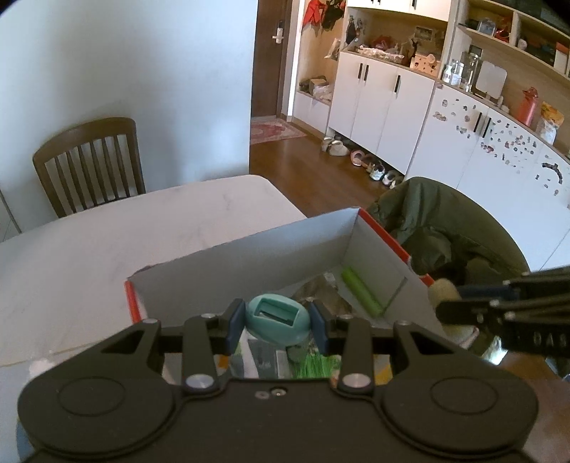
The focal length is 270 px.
> Hey, how wide's the teal sharpener seen at (x=278, y=320)?
36 mm
> Looking at this photo, is the teal sharpener seen at (x=278, y=320) or the green tube seen at (x=351, y=279) farther from where the picture was taken?
The green tube
